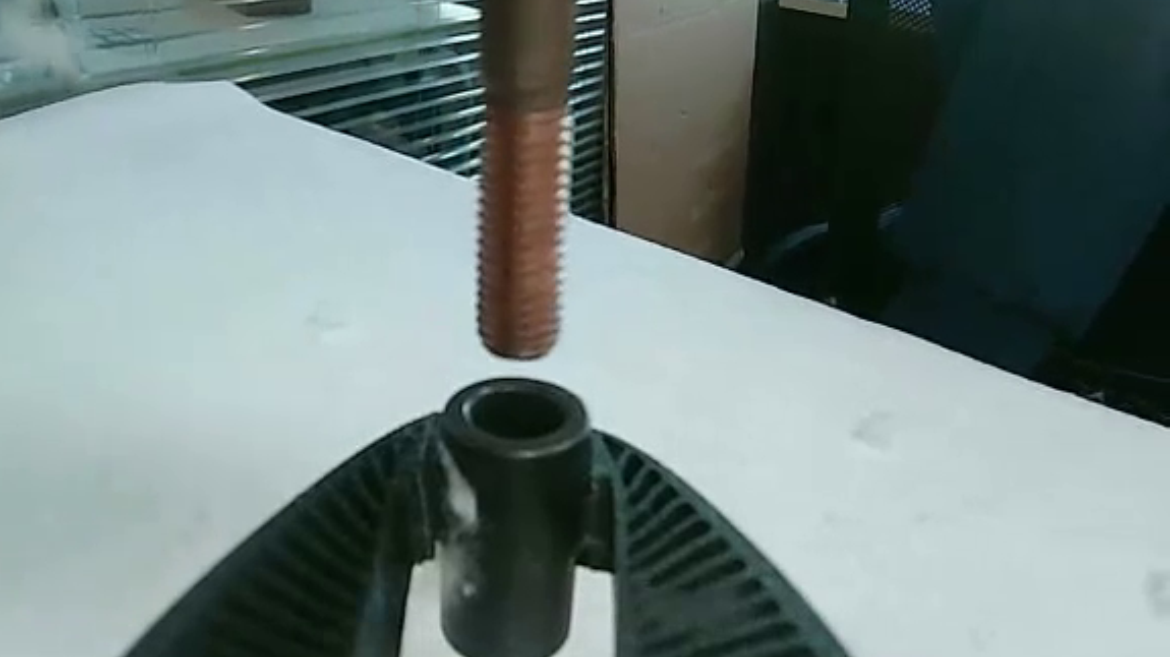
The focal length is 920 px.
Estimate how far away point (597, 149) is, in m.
1.121
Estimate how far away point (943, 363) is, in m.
0.423
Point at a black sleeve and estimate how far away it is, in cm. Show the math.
Location: (515, 511)
Opposite edges: (430, 521), (588, 525)
Size in the image = √((588 - 430)² + (525 - 521)²) = 158 px
Actual size ≈ 2.2 cm
Distance = focal length · actual size / size in the image = 920 · 2.2 / 158 = 12.8 cm
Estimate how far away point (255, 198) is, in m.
0.532
